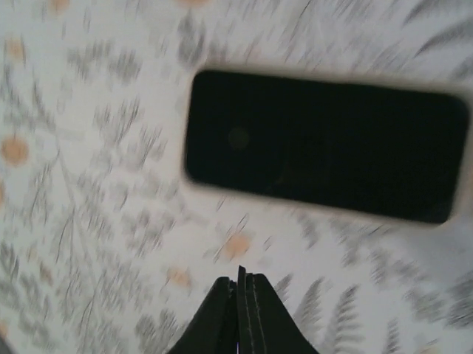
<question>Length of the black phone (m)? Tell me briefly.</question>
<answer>close to 0.153 metres</answer>
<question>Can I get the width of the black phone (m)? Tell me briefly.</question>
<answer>About 0.068 metres, judging by the image.</answer>
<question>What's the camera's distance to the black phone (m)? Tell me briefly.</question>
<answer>Approximately 0.176 metres.</answer>
